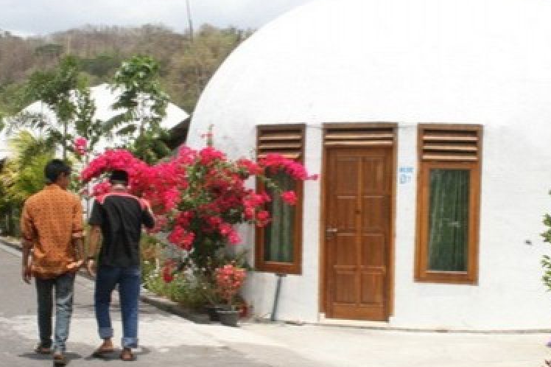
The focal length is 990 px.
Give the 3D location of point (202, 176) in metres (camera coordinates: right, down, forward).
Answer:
(-0.98, -0.09, 13.20)

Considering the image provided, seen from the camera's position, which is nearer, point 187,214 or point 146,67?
point 187,214

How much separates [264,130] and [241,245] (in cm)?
166

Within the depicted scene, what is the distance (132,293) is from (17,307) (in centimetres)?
455

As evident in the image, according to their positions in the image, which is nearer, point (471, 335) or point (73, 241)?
point (73, 241)

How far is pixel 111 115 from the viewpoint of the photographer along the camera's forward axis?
1164 inches

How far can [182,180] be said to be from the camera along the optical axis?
13227mm

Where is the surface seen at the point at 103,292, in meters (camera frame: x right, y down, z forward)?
(-1.67, 1.06, 9.57)

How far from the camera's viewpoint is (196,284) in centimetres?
1389

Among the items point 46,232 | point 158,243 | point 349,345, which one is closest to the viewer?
point 46,232

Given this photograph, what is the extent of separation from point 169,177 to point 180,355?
12.2 feet

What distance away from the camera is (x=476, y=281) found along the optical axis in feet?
42.2

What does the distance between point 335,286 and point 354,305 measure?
359 millimetres

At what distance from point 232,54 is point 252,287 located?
4461 mm

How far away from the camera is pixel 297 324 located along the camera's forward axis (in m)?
13.2

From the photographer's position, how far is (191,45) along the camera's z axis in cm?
5298

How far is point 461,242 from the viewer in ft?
42.4

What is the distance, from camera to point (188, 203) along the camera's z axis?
1316 centimetres

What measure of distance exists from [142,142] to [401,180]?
7757 millimetres

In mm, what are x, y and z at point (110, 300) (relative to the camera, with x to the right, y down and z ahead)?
(-1597, 1128, 9511)

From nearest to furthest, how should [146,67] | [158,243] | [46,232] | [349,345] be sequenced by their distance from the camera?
[46,232], [349,345], [158,243], [146,67]

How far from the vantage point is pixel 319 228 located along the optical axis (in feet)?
43.1

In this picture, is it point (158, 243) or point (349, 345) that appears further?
point (158, 243)
